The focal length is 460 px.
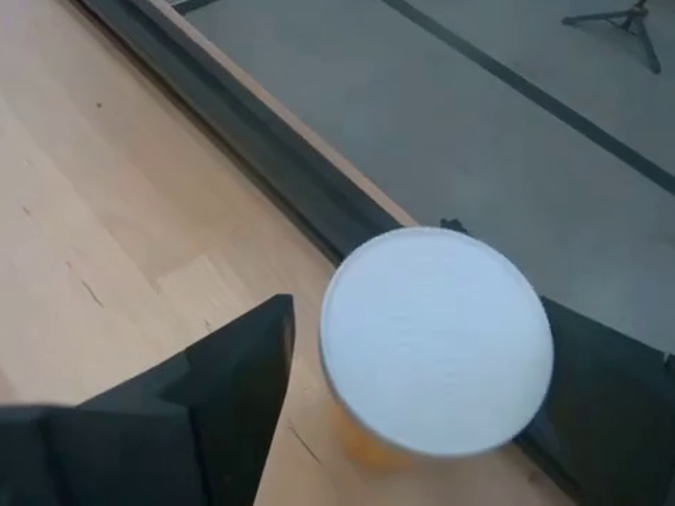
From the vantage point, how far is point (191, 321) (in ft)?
0.474

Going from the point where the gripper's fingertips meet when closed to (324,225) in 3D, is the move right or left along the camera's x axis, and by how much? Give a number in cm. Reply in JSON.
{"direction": "left", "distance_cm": 2.2}

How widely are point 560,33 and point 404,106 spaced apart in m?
0.789

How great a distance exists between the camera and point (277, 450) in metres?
0.122

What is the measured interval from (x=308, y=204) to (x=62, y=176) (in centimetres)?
9.8

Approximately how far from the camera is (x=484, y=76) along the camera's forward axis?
1491 millimetres

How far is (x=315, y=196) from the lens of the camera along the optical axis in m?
0.160

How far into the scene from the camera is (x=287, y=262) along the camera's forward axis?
15.6 cm

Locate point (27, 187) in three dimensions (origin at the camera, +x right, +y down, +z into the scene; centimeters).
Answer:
(-11.6, -2.5, 17.5)

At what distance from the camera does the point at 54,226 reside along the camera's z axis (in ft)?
0.544

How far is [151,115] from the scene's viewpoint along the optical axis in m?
0.197

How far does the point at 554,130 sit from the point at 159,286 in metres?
1.458

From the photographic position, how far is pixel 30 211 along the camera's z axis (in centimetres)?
16.9

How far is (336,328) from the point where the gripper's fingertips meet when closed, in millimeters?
28

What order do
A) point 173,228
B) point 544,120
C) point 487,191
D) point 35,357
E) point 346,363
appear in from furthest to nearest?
point 544,120
point 487,191
point 173,228
point 35,357
point 346,363

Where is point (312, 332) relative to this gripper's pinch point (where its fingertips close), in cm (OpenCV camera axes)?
(-2.5, 0.7, 3.3)

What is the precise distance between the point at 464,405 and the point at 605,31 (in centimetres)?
207.8

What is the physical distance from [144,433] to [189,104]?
0.173 meters

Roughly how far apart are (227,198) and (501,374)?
12.2cm

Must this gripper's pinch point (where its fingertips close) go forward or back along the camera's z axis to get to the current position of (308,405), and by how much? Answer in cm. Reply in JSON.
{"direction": "forward", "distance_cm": 2.0}

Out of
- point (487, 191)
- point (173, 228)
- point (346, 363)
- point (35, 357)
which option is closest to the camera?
point (346, 363)

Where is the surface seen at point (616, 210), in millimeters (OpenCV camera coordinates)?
(766, -118, 1184)

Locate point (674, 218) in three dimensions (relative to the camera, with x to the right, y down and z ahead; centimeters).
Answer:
(92.4, -9.4, 117.0)

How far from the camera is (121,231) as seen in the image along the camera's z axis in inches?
6.47

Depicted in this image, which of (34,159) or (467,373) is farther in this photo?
(34,159)

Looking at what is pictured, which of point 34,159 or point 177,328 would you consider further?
point 34,159

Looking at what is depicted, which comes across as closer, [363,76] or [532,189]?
[532,189]
